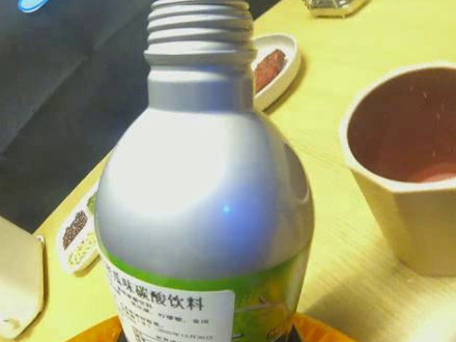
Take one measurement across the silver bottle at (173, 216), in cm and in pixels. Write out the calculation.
True span: about 5.6 cm
Edge pixels: (98, 233), (308, 186)
Span in the image = sqrt((308 - 98)^2 + (233 - 186)^2) = 215 px
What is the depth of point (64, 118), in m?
0.638
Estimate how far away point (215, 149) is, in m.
0.077
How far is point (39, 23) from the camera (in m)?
0.545
